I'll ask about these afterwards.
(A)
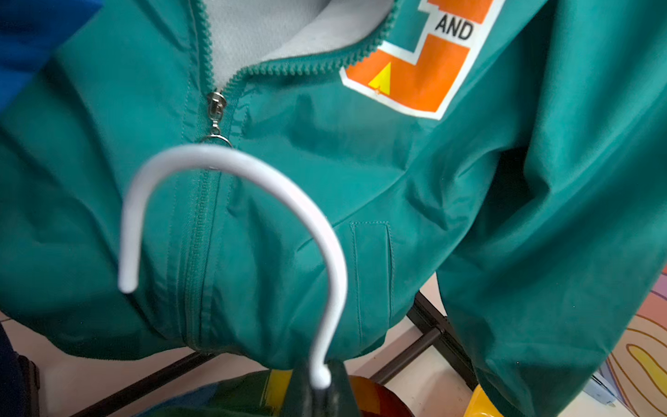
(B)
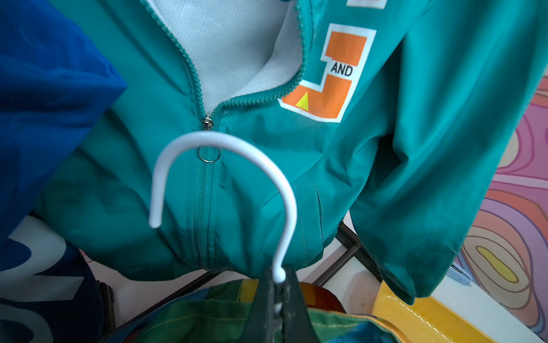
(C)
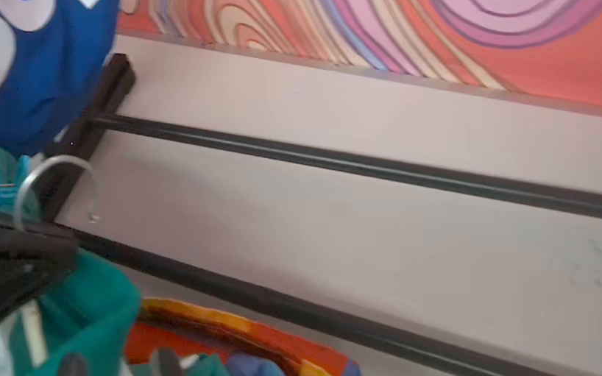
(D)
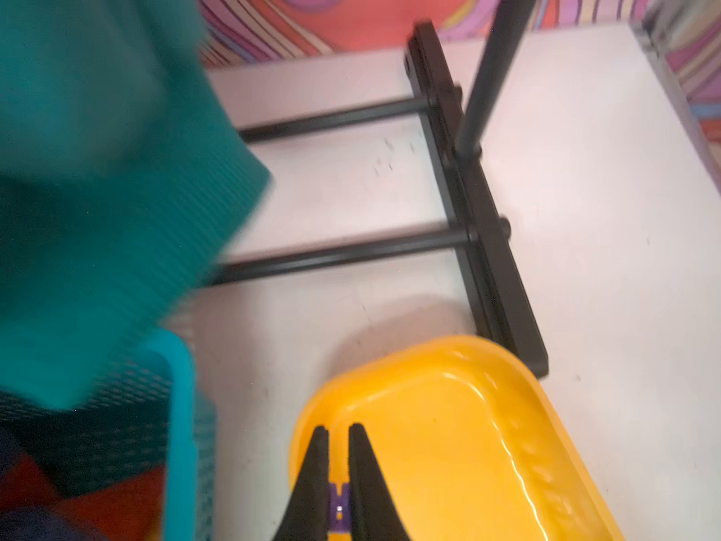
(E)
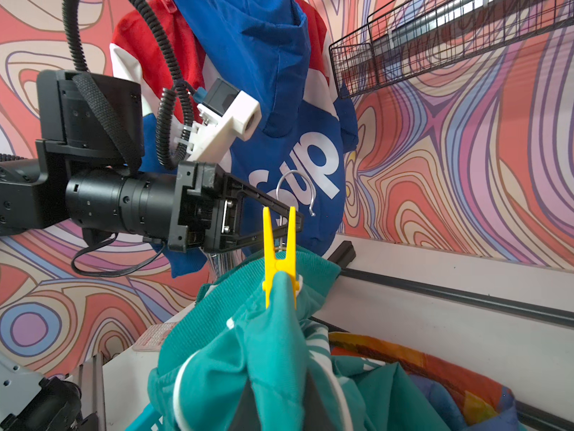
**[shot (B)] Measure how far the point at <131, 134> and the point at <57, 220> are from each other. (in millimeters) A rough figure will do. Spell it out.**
One hundred sixteen millimetres

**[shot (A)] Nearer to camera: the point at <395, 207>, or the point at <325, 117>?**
The point at <325, 117>

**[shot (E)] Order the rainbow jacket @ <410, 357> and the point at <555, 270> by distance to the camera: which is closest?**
The rainbow jacket @ <410, 357>

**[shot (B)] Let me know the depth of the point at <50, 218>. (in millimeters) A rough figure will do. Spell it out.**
One hundred seventy-seven millimetres

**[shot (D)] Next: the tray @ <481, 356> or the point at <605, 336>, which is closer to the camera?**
The tray @ <481, 356>

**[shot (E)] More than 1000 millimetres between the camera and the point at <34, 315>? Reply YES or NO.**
NO

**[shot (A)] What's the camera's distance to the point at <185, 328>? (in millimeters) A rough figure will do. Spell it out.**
Two hundred nine millimetres

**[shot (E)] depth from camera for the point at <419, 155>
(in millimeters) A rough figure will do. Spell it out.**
Five hundred ninety millimetres

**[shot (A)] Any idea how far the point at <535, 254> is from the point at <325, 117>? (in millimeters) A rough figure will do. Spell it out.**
One hundred thirty-nine millimetres

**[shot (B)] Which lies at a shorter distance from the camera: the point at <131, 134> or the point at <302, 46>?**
The point at <302, 46>

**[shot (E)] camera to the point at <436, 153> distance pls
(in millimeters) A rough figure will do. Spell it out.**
Five hundred sixty-three millimetres

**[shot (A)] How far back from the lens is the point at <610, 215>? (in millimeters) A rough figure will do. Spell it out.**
One hundred fifty-six millimetres

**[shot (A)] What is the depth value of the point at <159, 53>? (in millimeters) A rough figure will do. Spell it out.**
One hundred thirty-six millimetres

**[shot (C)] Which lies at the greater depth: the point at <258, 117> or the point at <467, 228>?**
The point at <258, 117>

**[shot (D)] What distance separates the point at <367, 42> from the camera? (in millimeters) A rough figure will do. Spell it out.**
Four hundred forty-two millimetres

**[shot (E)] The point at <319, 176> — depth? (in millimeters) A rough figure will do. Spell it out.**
Four hundred sixty-six millimetres

